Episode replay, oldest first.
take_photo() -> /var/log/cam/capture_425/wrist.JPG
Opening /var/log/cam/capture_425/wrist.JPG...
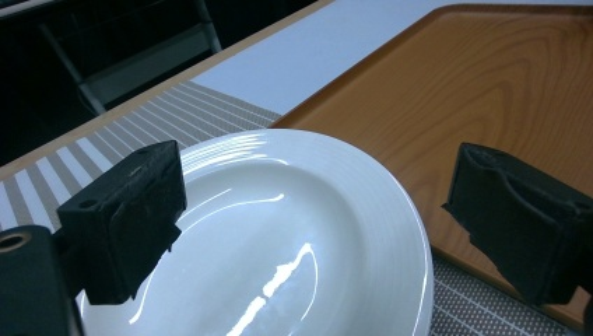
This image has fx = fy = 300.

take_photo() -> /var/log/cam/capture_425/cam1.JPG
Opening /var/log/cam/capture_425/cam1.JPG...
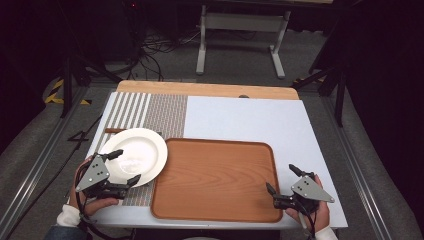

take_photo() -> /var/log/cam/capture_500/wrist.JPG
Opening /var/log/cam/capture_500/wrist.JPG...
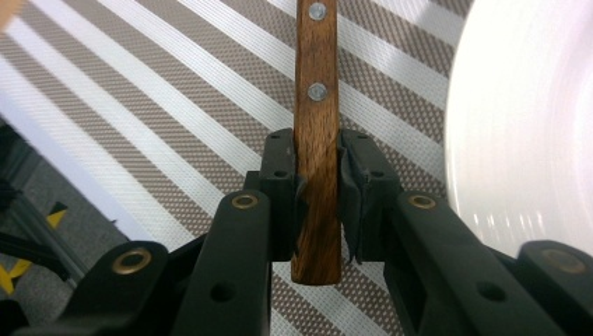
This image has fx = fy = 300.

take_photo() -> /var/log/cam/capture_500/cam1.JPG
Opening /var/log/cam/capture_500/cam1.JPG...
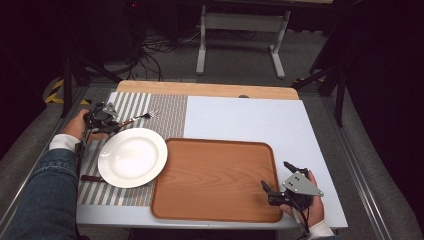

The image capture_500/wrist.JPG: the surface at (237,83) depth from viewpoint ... 0.138 m
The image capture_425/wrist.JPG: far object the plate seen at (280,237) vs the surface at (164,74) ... the surface at (164,74)
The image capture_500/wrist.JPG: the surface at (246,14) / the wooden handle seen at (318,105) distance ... 0.070 m
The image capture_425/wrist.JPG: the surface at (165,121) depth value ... 0.362 m
